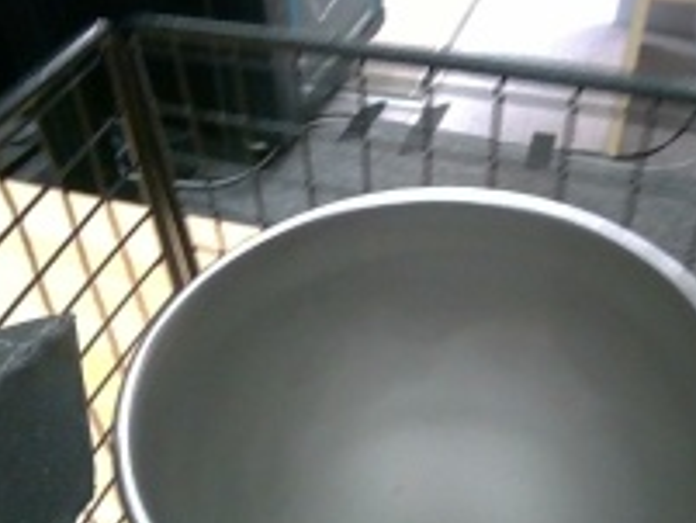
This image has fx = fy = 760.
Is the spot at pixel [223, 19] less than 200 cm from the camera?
Yep
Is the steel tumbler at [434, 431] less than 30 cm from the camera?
Yep
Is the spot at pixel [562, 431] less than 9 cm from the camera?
Nope
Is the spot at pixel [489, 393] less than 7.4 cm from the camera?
Nope
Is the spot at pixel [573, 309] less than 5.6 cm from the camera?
Nope
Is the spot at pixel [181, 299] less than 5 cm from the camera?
Nope
